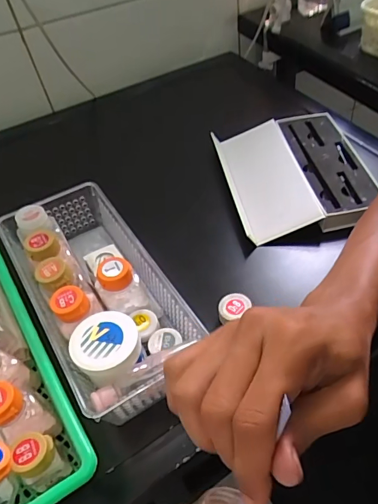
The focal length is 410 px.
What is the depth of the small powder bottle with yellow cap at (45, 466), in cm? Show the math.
Edges: (22, 438), (54, 484)
Real size ≈ 4.3 cm
Size in pixels = sqrt((54 - 22)^2 + (484 - 438)^2) = 56 px
Distance from the camera = focal length * real size / size in pixels = 410 * 4.3 / 56 = 31.5 cm
